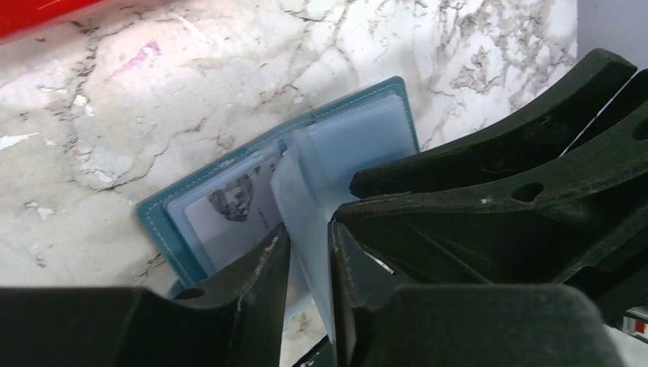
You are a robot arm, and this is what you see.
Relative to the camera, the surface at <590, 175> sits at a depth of 3.8 inches.
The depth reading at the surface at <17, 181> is 4.7 inches.
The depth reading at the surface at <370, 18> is 8.6 inches.
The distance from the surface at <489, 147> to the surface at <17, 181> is 7.3 inches.
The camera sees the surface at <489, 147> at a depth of 5.8 inches.
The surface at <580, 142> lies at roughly 5.3 inches from the camera.
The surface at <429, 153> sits 6.3 inches from the camera.
